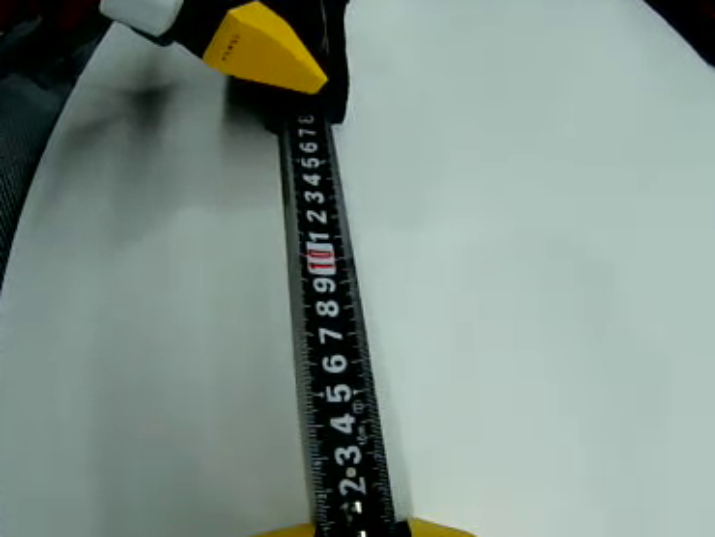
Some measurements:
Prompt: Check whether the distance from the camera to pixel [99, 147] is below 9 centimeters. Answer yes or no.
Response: No

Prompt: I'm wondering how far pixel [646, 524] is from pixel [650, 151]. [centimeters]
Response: 19.9 centimeters

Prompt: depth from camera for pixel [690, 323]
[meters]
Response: 0.146 meters

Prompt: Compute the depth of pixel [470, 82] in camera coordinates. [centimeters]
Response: 21.3 centimeters

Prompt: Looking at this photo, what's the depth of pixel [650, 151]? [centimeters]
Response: 19.1 centimeters

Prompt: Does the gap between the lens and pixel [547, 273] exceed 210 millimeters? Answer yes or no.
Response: No

